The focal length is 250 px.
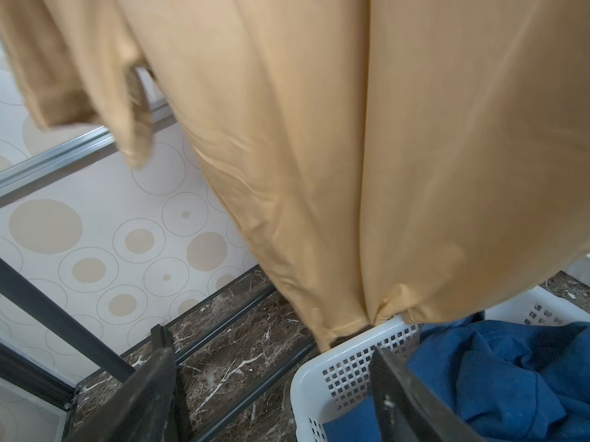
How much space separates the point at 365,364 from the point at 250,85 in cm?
35.8

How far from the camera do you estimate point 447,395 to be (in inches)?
10.45

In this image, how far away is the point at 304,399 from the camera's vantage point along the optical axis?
31.5cm

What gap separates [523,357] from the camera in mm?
295

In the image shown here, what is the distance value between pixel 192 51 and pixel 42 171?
44.6cm

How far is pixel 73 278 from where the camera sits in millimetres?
475

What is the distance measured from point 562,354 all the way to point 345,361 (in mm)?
219

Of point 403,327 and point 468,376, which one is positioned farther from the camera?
point 403,327

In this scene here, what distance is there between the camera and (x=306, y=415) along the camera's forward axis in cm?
30.2

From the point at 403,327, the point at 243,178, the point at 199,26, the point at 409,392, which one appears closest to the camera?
the point at 409,392

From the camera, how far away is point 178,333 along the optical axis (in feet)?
1.857

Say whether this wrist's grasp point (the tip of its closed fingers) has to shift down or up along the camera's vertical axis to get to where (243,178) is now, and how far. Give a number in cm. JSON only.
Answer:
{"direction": "up", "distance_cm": 7.9}

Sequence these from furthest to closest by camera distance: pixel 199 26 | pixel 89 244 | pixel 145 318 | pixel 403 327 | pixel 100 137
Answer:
1. pixel 145 318
2. pixel 89 244
3. pixel 100 137
4. pixel 403 327
5. pixel 199 26

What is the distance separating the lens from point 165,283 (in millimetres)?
586

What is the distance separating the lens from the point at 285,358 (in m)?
0.463

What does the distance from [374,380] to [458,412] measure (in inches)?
9.06

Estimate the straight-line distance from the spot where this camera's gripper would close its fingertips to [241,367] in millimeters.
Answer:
442

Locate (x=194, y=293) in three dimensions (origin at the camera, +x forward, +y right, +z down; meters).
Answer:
(0.638, -0.271, 0.182)

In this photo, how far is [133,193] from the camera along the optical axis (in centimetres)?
48.1

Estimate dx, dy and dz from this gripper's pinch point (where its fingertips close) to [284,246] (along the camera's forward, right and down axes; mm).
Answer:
(120, -1, -29)

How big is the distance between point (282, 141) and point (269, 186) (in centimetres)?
3.3

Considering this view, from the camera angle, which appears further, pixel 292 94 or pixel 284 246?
pixel 284 246

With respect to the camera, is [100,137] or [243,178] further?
[100,137]

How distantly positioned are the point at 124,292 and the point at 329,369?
0.485 m

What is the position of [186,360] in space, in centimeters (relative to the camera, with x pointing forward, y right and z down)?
(50.8, -23.2, 27.9)

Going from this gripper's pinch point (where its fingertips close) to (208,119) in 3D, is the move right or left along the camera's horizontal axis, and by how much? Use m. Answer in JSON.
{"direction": "left", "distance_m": 0.045}

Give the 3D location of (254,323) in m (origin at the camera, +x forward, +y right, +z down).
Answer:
(0.536, -0.090, 0.211)
